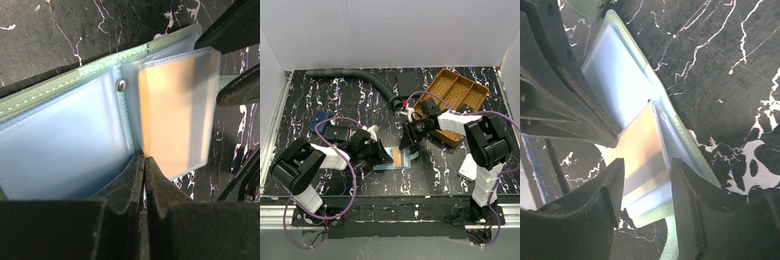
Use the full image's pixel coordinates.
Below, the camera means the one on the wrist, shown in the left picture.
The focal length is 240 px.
Q: Is the gripper's aim off the small metal snap stud at (122,84) by no more than 25 mm? (yes/no)
A: No
Q: How far do the arm's fingertips sit from the tan card at (177,113)?
A: Around 36 mm
Q: i need the depth for the small metal snap stud at (122,84)
A: Around 118 mm
